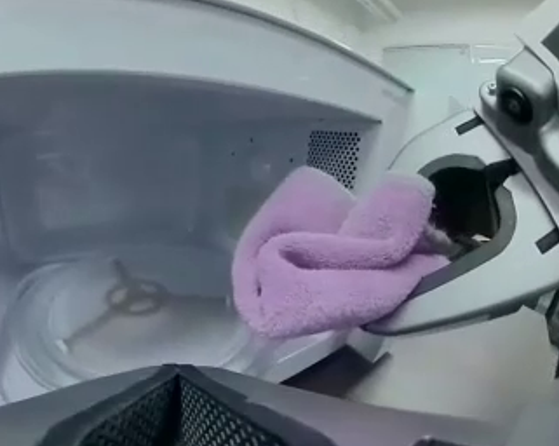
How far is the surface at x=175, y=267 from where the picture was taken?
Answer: 31.1 cm.
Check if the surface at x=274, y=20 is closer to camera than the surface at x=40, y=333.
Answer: Yes.
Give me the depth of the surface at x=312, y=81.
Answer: 13.2 cm.
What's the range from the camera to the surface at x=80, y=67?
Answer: 6.1 cm.
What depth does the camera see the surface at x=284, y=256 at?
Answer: 10.8 cm.
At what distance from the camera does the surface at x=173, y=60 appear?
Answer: 8.2 cm.
